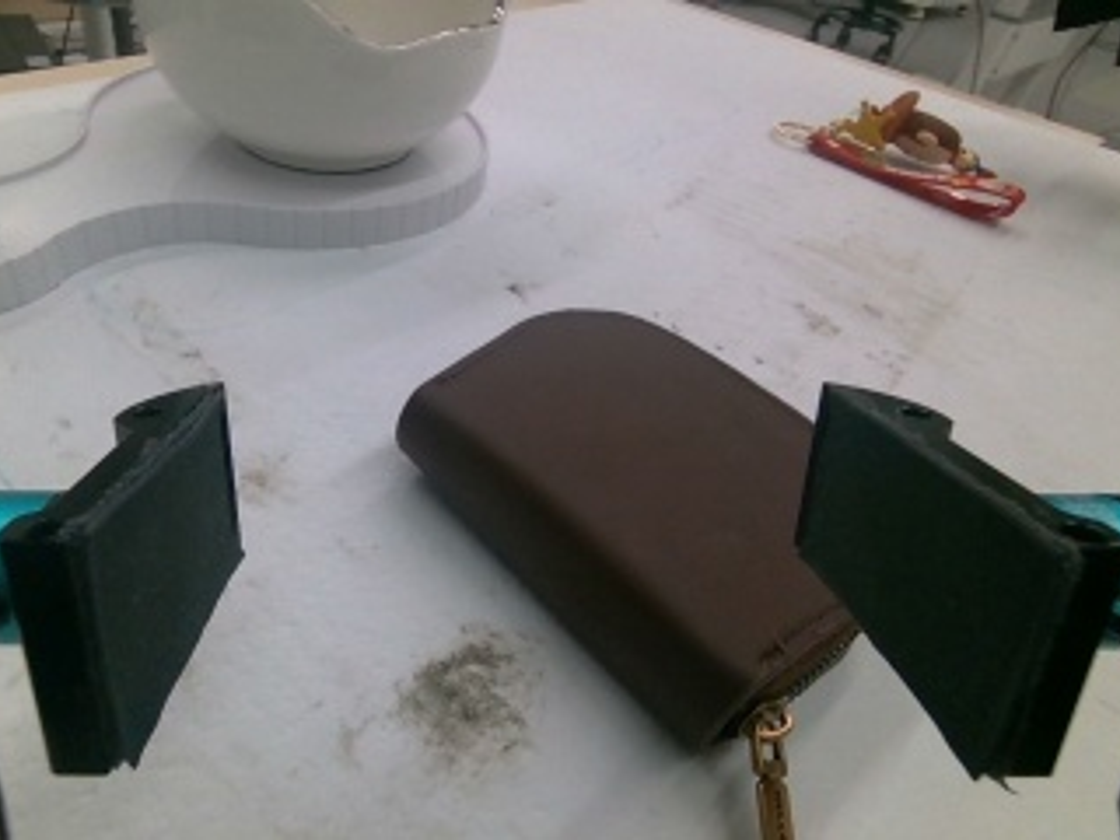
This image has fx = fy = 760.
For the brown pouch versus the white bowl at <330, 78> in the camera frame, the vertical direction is down.
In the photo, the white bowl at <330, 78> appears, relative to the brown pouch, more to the left.
